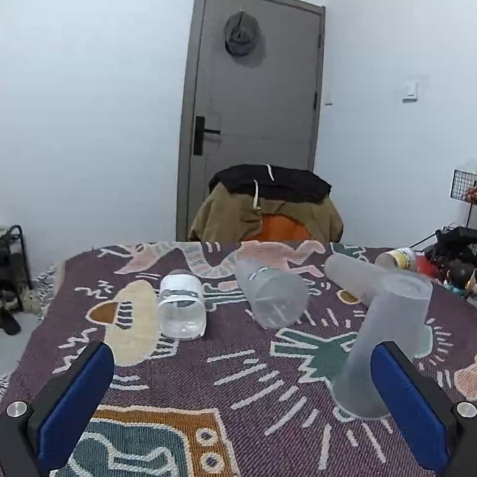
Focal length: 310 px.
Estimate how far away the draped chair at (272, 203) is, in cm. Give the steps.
Real size ≈ 54.4 cm
Endpoints: (200, 205), (332, 202)
Size in pixels = √((332 - 200)² + (205 - 202)²) = 132 px
Distance from the camera = focal length × real size / size in pixels = 310 × 54.4 / 132 = 127.8 cm
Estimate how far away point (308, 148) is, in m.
1.94
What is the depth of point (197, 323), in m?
0.39
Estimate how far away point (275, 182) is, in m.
1.26
